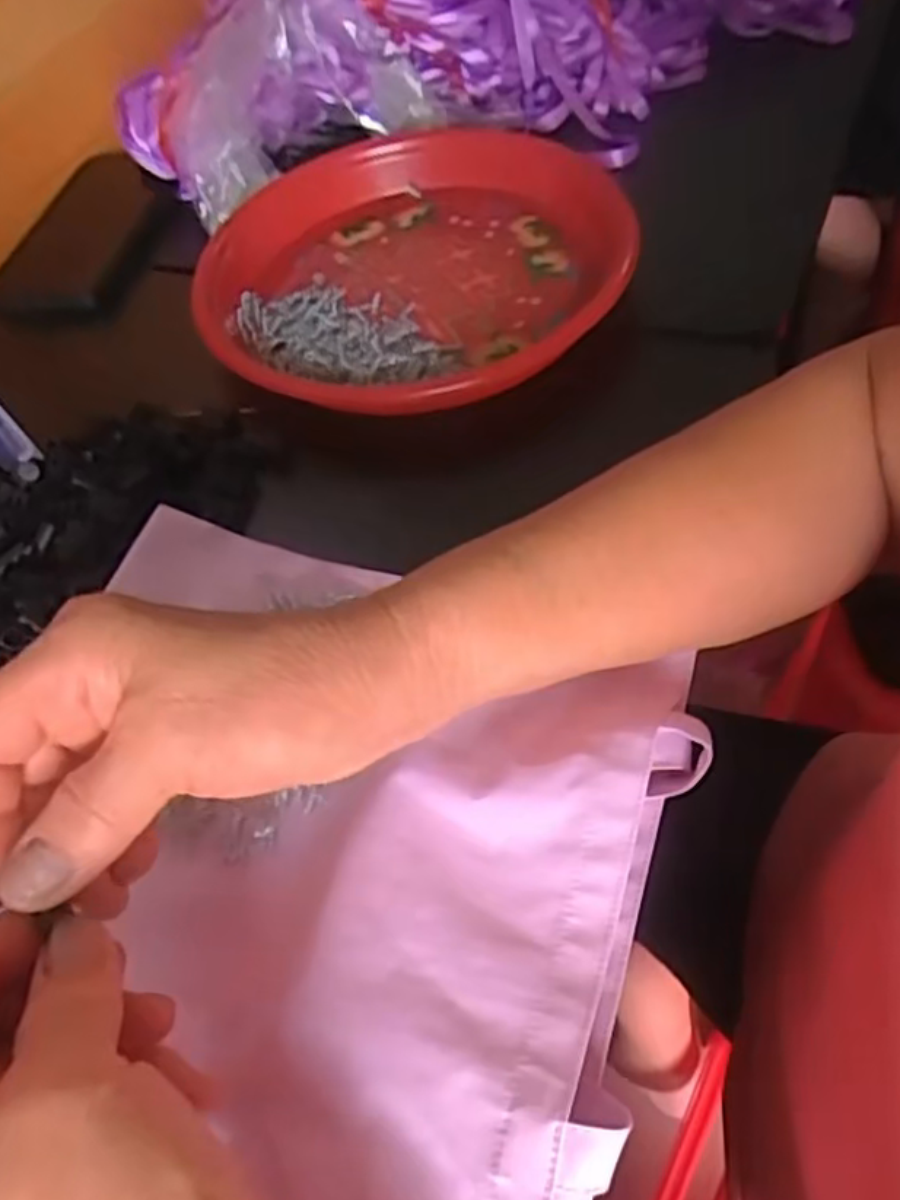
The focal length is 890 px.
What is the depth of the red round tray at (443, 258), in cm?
50.7
